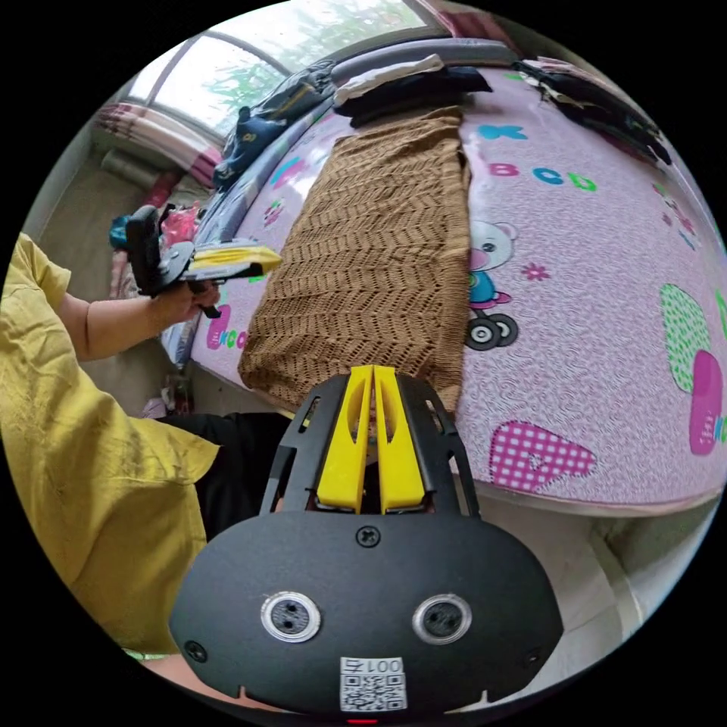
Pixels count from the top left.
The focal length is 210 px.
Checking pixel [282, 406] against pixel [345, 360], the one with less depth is pixel [345, 360].
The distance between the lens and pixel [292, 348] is 37.9 cm.
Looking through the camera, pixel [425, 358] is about 27.3 cm away.
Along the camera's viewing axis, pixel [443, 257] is 27.9 cm out.
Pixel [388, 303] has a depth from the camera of 31.3 cm.
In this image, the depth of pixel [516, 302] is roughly 24.5 cm.
